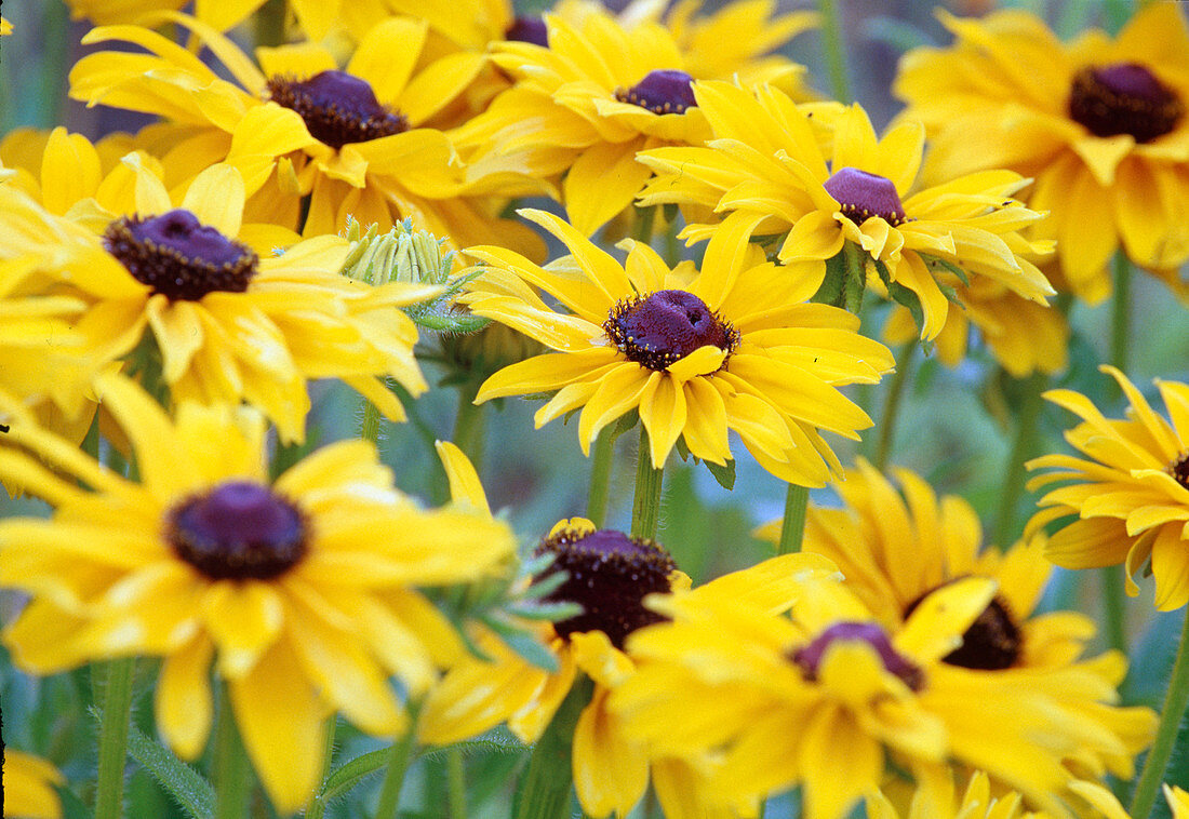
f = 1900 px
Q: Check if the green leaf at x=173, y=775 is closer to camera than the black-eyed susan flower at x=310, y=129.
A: Yes
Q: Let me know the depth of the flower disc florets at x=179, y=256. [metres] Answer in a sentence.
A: From where the picture was taken, the flower disc florets at x=179, y=256 is about 0.296 metres away.
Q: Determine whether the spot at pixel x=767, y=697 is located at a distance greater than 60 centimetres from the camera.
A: No
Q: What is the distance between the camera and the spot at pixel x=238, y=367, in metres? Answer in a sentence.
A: Along the camera's viewing axis, the spot at pixel x=238, y=367 is 0.284 metres out.
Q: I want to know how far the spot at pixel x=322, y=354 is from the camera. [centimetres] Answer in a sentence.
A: Relative to the camera, the spot at pixel x=322, y=354 sits at a depth of 28.7 centimetres.
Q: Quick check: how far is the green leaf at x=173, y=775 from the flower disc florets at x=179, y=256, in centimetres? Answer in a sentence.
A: From the green leaf at x=173, y=775 to the flower disc florets at x=179, y=256 it is 8.4 centimetres.
